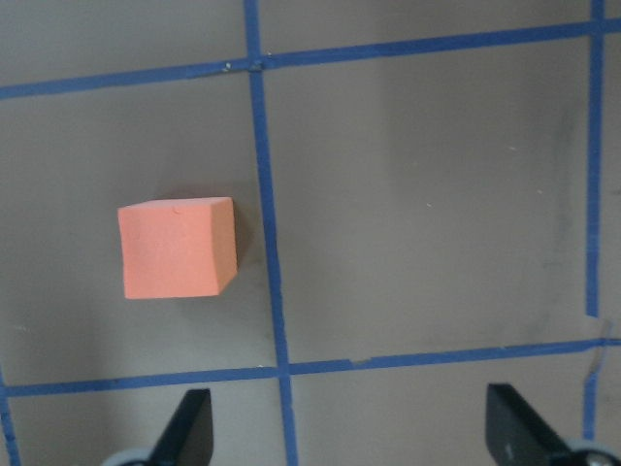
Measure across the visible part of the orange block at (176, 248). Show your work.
Actual size ≈ 8.0 cm
Edge pixels: (122, 251), (235, 245)
Apparent size = √((235 − 122)² + (251 − 245)²) = 113 px
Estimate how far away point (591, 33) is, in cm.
31.5
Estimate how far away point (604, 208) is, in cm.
33.6
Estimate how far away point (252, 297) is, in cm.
35.6
